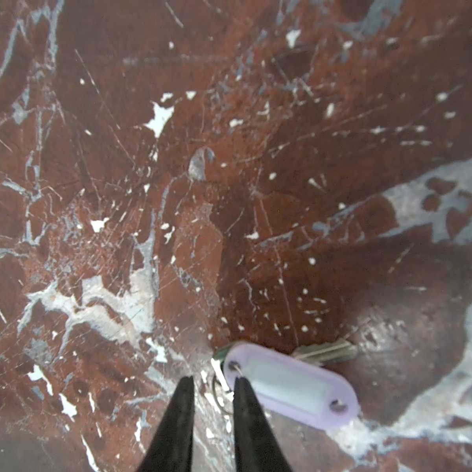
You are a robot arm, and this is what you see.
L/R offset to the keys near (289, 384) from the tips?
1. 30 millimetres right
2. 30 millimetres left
1

